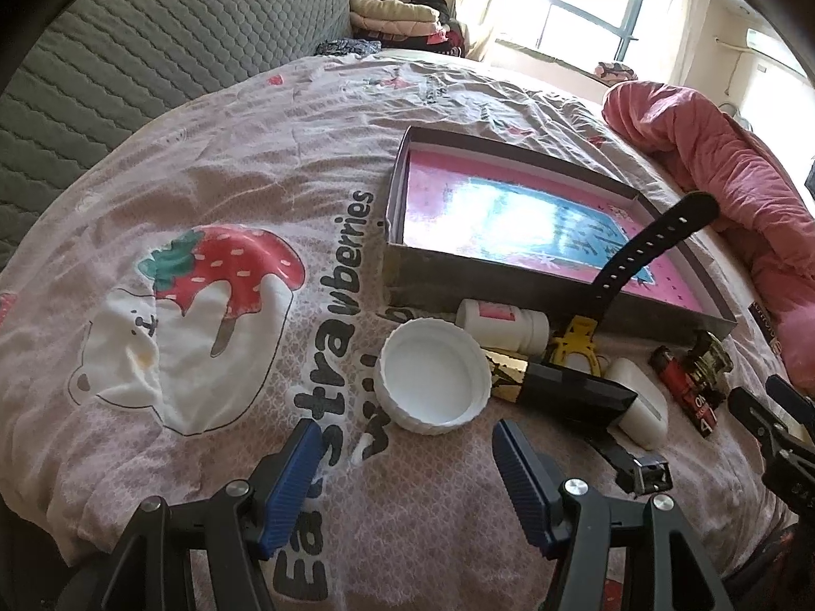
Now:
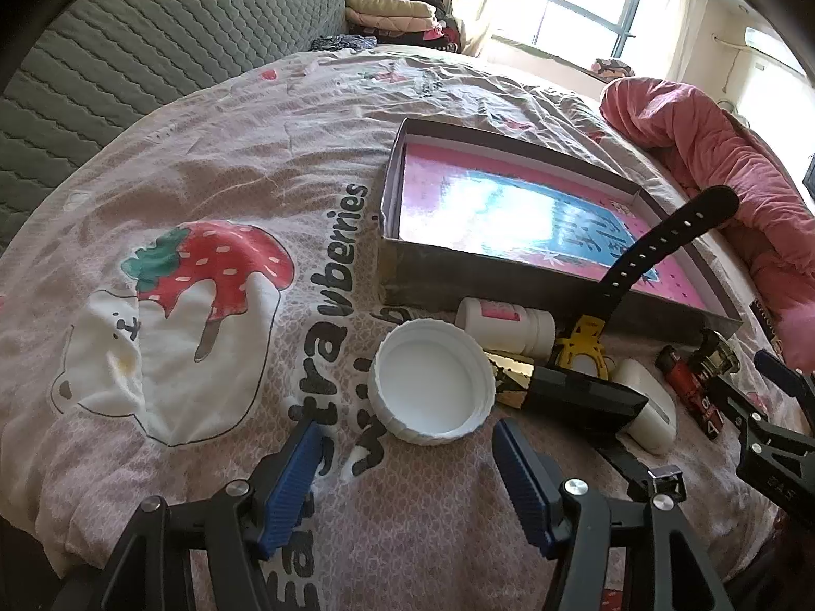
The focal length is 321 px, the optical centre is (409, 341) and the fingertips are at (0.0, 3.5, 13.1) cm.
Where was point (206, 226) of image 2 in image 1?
[220, 230]
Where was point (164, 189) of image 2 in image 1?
[176, 193]
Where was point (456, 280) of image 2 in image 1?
[456, 283]
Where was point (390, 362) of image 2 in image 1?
[394, 357]
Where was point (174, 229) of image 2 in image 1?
[188, 232]
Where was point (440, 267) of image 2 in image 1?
[441, 270]
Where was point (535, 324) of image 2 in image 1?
[530, 324]
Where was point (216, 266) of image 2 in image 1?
[230, 268]
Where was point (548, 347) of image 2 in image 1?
[542, 345]
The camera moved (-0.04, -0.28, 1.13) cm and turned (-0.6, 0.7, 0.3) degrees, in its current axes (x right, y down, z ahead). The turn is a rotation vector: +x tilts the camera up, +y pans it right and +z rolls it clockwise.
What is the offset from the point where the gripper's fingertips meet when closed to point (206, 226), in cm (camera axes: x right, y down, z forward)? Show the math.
Match in image 1: (220, 230)
Lens distortion: too large to triangulate
Depth ≈ 15.6 cm
Right of the camera ≈ -12.3 cm
Down from the camera ≈ -7.0 cm
Offset = (right, down, depth) − fingertips = (-12.3, -7.0, 15.6) − (0.0, 3.5, 13.1) = (-12.3, -10.5, 2.5) cm
Would closing now pinch that exact spot? no
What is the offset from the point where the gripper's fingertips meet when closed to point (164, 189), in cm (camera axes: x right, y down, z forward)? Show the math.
Match in image 1: (176, 193)
Lens distortion: too large to triangulate
Depth ≈ 17.6 cm
Right of the camera ≈ -19.4 cm
Down from the camera ≈ -12.1 cm
Offset = (right, down, depth) − fingertips = (-19.4, -12.1, 17.6) − (0.0, 3.5, 13.1) = (-19.4, -15.6, 4.5) cm
Would closing now pinch that exact spot? no
